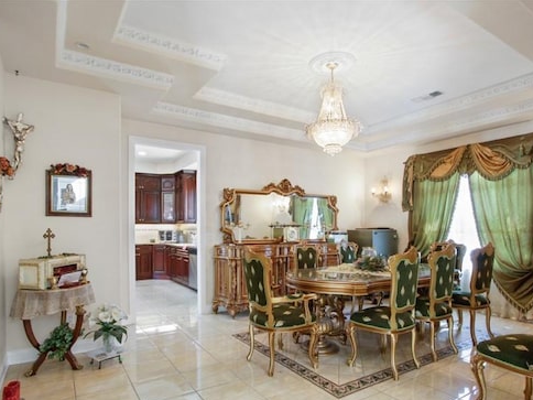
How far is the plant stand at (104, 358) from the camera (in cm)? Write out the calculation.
Edges: (89, 362), (121, 355)
True size ≈ 31.5 cm
Size in the image = √((121 − 89)² + (362 − 355)²) = 33 px
Focal length ≈ 340 px
Depth = focal length × true size / size in the image = 340 × 31.5 / 33 = 324.5 cm
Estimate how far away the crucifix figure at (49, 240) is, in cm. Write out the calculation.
Edges: (48, 228), (48, 257)
True size ≈ 27.5 cm
Size in the image = 257 − 228 = 29 px
Depth = focal length × true size / size in the image = 340 × 27.5 / 29 = 322.4 cm
